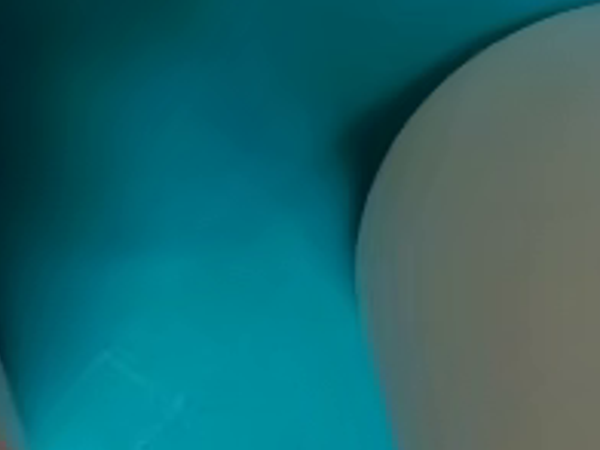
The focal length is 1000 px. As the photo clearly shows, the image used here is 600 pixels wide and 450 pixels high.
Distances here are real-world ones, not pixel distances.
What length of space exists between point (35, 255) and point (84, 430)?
27 mm

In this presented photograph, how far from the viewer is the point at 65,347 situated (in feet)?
0.42

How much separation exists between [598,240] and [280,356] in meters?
0.06

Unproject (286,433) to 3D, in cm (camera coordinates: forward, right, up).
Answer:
(14.1, -0.2, -2.9)

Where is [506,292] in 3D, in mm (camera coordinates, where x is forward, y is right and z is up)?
(86, 16, -6)

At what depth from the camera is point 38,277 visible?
125mm

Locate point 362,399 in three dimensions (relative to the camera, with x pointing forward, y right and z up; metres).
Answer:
(0.141, 0.008, -0.024)

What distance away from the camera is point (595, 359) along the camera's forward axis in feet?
0.24

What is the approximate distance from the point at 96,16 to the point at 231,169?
0.081ft

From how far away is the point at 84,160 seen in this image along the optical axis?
121 mm

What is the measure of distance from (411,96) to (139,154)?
0.03 meters

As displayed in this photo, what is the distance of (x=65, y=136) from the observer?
119 millimetres

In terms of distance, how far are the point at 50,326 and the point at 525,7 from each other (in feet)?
0.23

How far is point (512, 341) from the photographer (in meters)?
0.08

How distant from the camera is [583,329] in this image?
75mm

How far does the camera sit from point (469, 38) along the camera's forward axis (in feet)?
0.41

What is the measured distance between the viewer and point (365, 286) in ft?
0.41
